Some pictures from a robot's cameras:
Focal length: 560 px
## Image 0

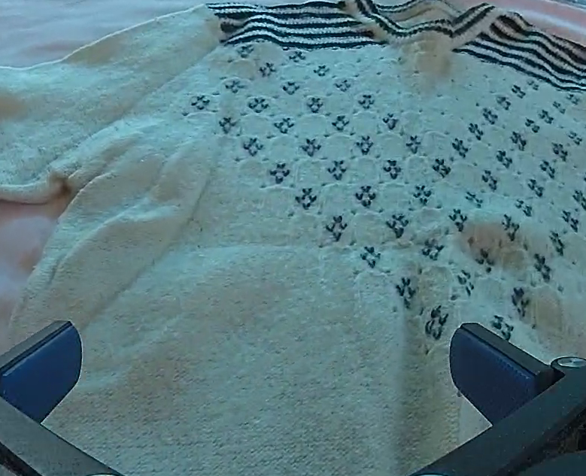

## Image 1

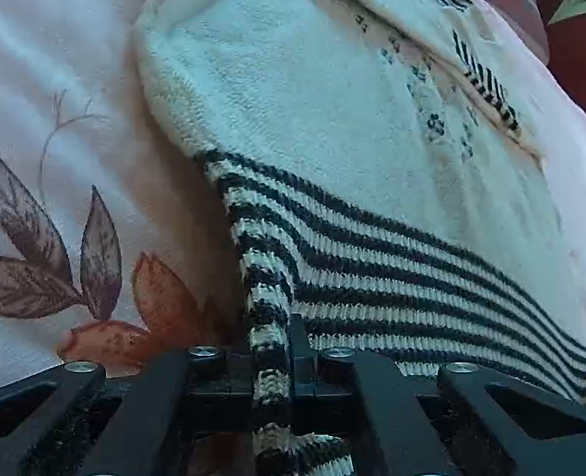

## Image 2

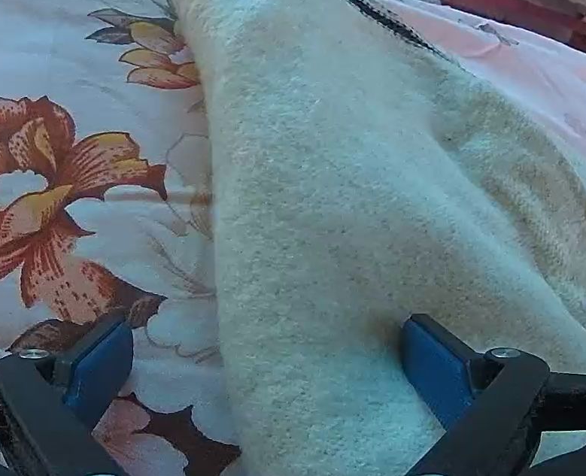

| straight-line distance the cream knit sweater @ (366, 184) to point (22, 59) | 15.2 centimetres |
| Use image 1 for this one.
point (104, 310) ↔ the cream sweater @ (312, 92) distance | 14.3 centimetres |
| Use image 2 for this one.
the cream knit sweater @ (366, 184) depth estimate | 15.1 centimetres |
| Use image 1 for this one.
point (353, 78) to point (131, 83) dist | 13.6 centimetres |
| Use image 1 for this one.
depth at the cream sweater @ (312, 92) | 23.6 centimetres |
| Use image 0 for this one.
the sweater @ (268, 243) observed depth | 27.2 centimetres |
